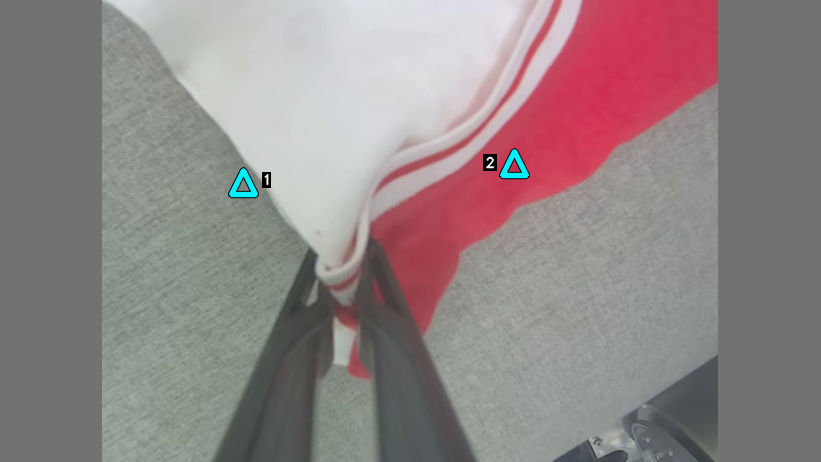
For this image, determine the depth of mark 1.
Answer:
5.0 inches
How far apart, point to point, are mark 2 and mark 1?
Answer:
3.5 inches
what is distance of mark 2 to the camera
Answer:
5.5 inches
